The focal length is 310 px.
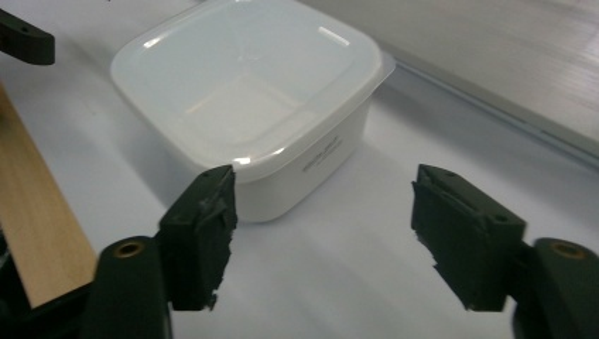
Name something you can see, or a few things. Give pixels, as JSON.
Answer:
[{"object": "container", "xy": [247, 99]}]

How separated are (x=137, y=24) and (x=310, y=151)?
25.9 cm

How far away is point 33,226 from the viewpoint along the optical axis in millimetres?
204

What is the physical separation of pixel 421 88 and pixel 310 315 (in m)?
0.176

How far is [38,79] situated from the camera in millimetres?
260

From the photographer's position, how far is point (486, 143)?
0.198 m

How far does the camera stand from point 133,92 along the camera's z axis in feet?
0.493

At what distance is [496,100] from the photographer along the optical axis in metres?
0.200

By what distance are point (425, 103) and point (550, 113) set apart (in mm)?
72

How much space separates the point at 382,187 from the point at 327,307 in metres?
0.076

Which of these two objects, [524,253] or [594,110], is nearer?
[524,253]

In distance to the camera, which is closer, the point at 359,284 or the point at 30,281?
the point at 359,284

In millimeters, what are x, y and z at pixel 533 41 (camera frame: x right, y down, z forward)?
(174, -95, 226)

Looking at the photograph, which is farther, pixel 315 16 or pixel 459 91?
pixel 459 91

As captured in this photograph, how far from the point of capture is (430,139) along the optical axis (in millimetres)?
203

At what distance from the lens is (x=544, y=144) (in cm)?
19.3

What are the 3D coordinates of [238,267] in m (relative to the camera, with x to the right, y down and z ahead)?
(-0.033, 0.053, 0.166)

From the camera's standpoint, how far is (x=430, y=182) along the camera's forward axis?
3.50 inches
